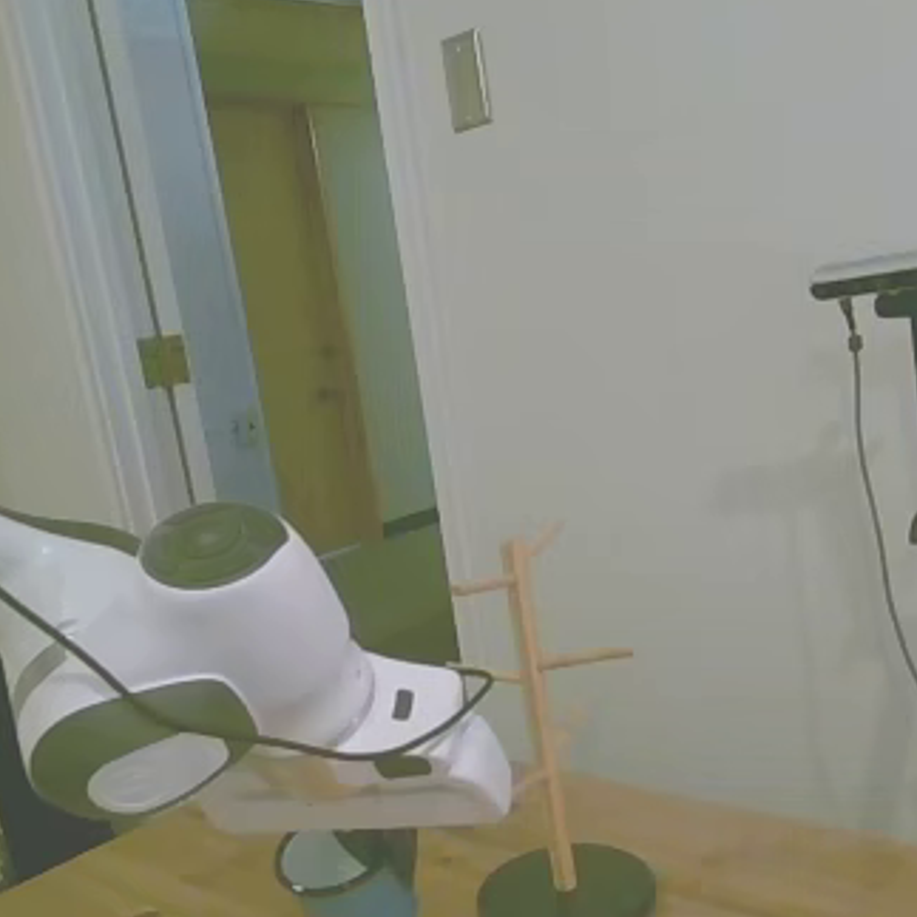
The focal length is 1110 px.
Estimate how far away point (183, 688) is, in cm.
54.8
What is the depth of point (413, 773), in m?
0.641
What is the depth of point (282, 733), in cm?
60.6
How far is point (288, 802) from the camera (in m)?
0.702
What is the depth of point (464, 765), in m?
0.652
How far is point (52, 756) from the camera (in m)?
0.539
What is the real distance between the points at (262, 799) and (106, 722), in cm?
18.4
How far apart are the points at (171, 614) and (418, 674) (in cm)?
17.1
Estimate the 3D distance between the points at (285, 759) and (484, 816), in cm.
14.0
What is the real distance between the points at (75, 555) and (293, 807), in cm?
20.7
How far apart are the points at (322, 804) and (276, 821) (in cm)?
4.1
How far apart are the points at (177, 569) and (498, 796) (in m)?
0.249
